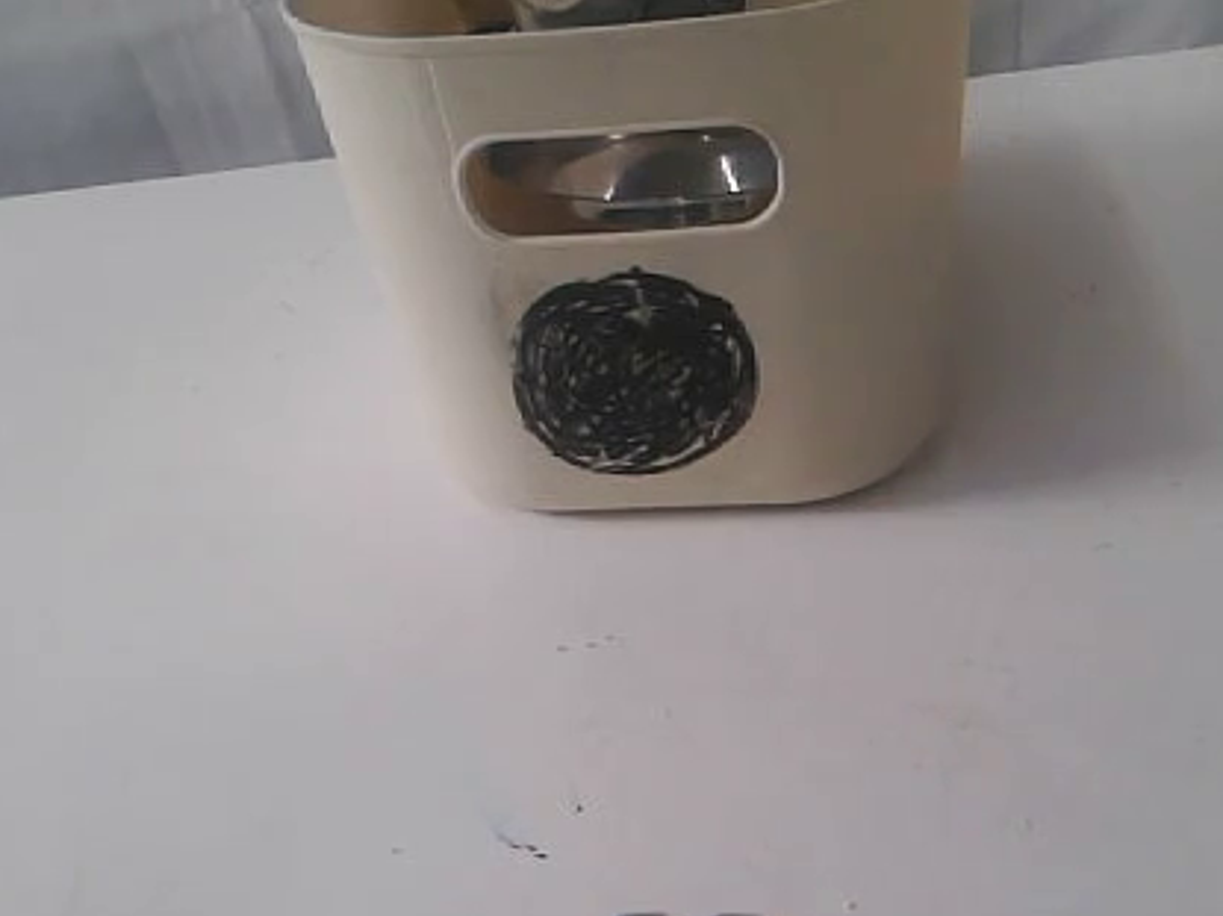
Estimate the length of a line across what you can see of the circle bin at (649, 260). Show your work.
Real size ≈ 15.3 cm
Edges: (384, 254), (953, 254)
Size in the image = 953 − 384 = 569 px
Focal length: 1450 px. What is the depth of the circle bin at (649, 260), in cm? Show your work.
Depth = focal length × real size ÷ size in the image = 1450 × 15.3 ÷ 569 = 39.0 cm
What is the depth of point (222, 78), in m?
0.73
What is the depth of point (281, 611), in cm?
41.6
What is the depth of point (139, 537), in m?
0.46
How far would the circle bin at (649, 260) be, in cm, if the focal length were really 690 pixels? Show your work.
Depth = focal length × real size ÷ size in the image = 690 × 15.3 ÷ 569 = 18.6 cm
